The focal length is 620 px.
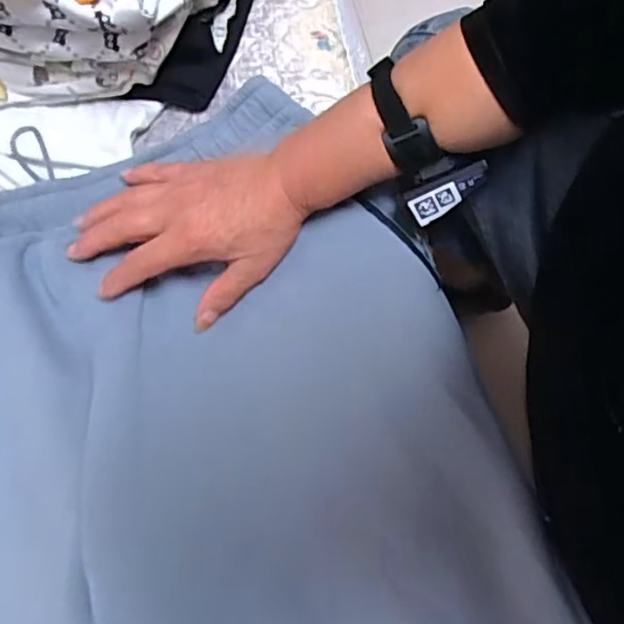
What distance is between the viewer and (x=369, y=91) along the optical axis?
419mm

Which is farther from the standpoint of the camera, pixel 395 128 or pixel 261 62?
pixel 261 62

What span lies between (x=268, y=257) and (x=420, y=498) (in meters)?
0.195

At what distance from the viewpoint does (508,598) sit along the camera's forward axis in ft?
1.362

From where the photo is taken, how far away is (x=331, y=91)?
0.537m

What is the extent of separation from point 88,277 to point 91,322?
33mm

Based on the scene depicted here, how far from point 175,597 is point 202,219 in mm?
225

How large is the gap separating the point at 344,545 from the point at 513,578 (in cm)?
11.0

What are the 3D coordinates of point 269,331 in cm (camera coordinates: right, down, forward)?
(-2.7, 0.8, 48.1)

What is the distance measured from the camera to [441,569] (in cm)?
42.7

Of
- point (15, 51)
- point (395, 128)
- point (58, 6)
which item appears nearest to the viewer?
point (395, 128)

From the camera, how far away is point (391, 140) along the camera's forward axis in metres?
0.414

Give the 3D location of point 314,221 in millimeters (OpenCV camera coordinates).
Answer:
(4, -73, 481)

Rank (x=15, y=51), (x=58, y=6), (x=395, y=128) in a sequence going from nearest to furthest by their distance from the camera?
(x=395, y=128)
(x=58, y=6)
(x=15, y=51)

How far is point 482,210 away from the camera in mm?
471

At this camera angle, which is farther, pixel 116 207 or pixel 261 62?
pixel 261 62

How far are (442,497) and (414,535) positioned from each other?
29 millimetres

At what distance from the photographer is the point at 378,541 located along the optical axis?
437mm

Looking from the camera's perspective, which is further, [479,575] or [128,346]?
[128,346]

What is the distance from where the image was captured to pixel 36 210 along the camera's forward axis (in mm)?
502

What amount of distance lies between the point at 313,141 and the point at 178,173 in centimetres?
10.5

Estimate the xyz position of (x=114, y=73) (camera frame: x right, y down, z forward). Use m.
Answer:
(-0.155, -0.196, 0.510)

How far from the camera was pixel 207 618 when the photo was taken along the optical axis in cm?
42.1
